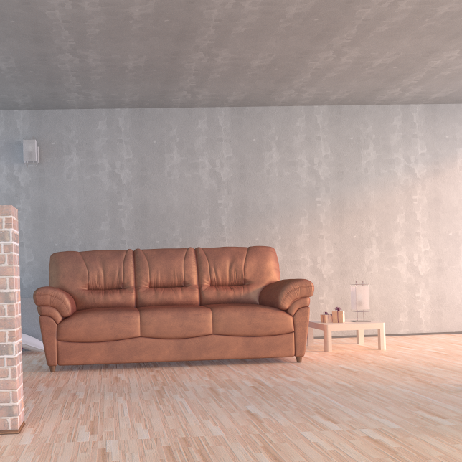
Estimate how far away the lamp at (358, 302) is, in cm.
585.6
